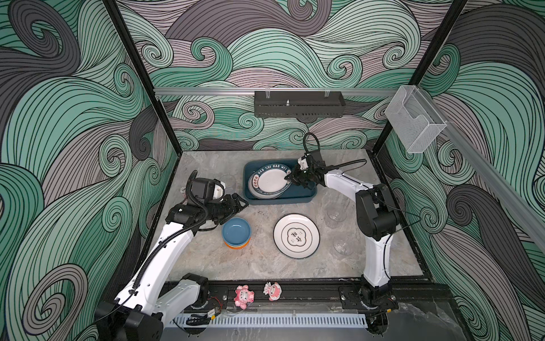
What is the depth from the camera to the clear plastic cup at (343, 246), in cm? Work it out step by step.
Actual size ≈ 8.1 cm
Edge pixels: (336, 238), (350, 253)
Size in the image = √((350 − 336)² + (253 − 238)²) = 21 px
Focal length ≈ 210 px
Distance from the camera = focal length × actual size ÷ size in the image = 210 × 8.1 ÷ 21 = 81.0 cm
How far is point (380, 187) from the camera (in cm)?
57.2
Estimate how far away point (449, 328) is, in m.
0.691
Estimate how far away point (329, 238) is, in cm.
90.9
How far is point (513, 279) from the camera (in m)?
0.579
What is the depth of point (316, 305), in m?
0.735
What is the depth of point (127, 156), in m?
0.832
